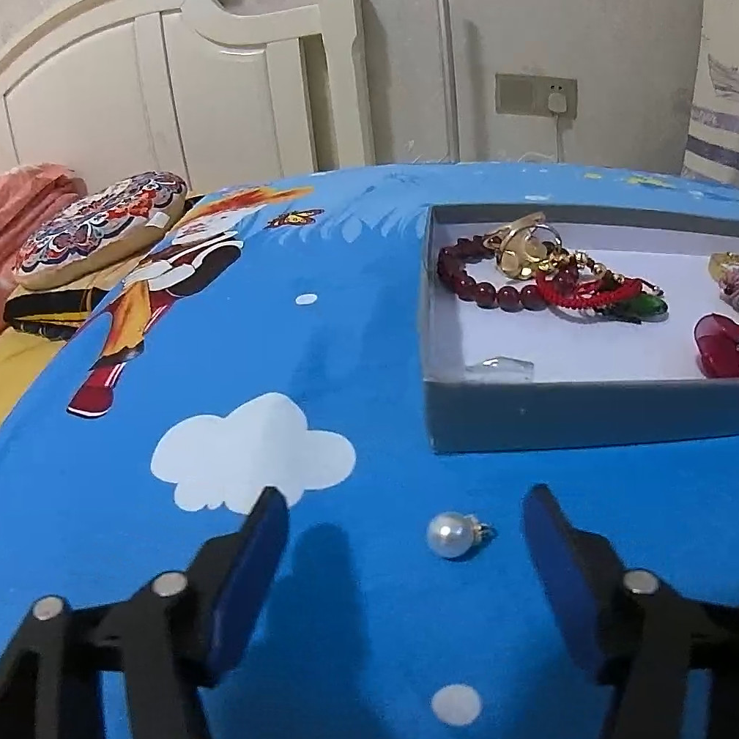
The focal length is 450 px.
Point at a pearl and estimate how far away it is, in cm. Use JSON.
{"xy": [454, 533], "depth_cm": 12.1}
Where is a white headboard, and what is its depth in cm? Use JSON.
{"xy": [137, 73], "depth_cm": 72.1}
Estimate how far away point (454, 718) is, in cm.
8.9
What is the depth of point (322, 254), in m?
0.30
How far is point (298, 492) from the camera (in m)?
0.15
